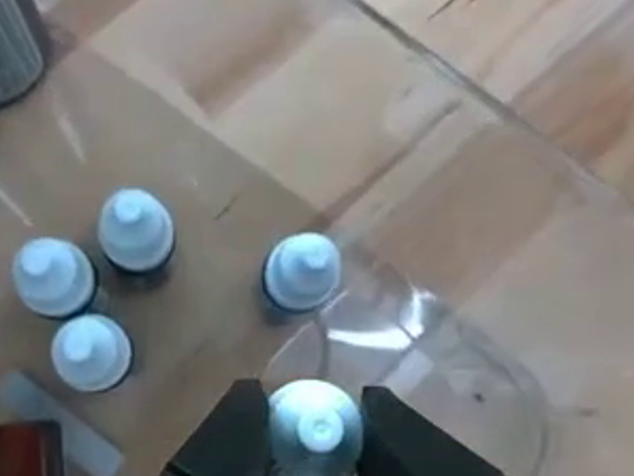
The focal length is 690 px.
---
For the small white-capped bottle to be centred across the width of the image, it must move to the right.
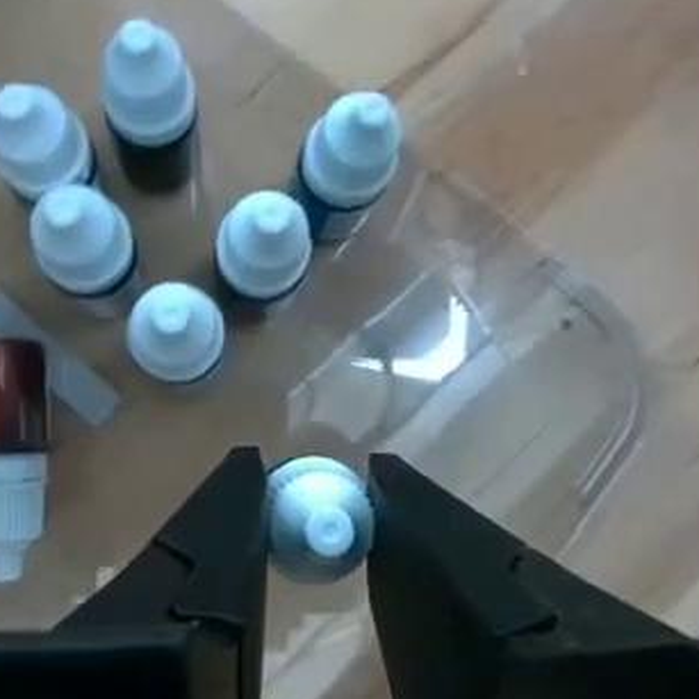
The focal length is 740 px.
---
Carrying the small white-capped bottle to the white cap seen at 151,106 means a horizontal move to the right in the frame.
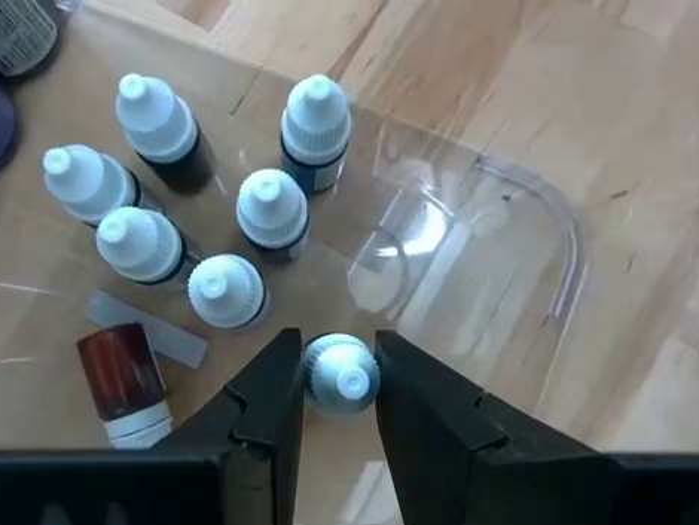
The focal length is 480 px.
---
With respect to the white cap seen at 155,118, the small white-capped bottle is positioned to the right in the frame.
